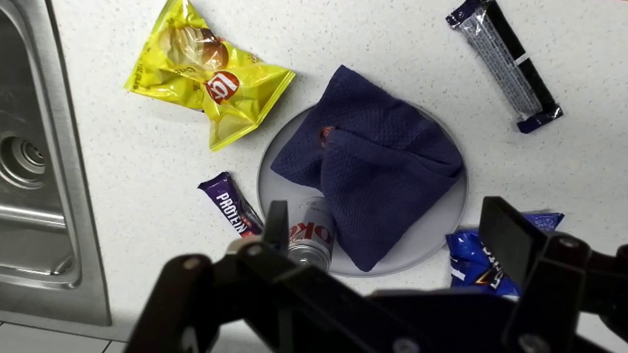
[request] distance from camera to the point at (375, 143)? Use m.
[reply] 0.394
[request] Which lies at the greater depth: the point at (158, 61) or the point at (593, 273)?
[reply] point at (158, 61)
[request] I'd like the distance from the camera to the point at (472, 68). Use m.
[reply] 0.391
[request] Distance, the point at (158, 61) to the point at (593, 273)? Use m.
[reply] 0.391
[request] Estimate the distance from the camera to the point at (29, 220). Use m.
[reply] 0.679
